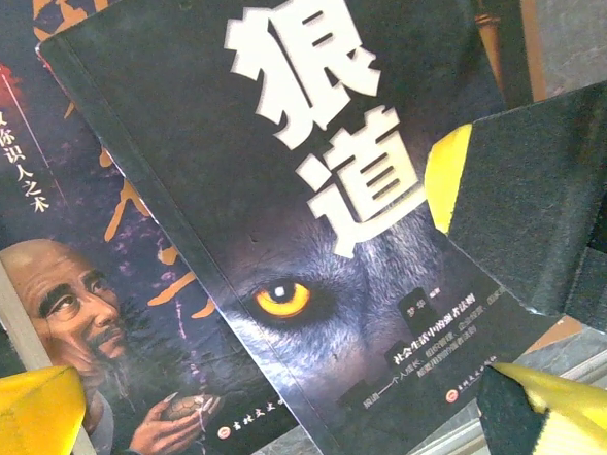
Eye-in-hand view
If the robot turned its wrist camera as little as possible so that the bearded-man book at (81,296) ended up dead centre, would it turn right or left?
left
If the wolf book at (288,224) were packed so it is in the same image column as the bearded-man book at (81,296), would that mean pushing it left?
yes
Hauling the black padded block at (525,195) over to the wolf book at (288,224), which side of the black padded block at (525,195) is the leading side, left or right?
left
